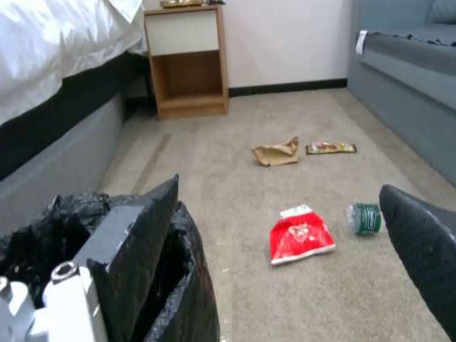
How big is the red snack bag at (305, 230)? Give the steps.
Real size ~ 15.4 cm
Edges: (269, 240), (326, 225)
Size in the image = sqrt((326 - 269)**2 + (240 - 225)**2) = 59 px
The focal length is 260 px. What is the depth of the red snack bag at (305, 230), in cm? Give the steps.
Depth = focal length * real size / size in the image = 260 * 15.4 / 59 = 67.9 cm
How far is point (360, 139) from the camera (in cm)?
119.8
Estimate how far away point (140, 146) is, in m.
1.28
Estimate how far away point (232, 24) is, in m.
1.68
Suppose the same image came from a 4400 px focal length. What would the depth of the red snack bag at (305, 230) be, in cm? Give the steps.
Depth = focal length * real size / size in the image = 4400 * 15.4 / 59 = 1148.5 cm
